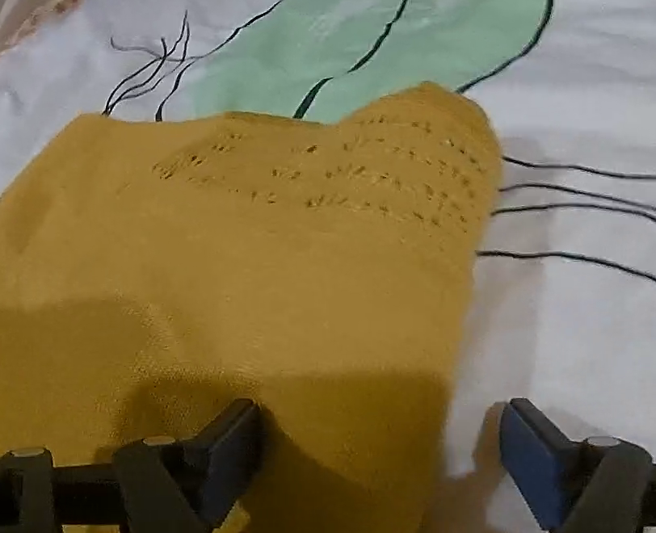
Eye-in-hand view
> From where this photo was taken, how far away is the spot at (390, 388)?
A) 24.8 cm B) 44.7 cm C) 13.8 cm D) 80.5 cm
C
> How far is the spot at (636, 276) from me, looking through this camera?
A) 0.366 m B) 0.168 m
B
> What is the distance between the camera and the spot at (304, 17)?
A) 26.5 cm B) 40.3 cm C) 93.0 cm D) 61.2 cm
B
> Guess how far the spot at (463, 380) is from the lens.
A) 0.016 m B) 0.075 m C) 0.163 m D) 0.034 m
C
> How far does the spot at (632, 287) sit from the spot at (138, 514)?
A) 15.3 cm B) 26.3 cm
A
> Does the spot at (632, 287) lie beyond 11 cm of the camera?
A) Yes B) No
A
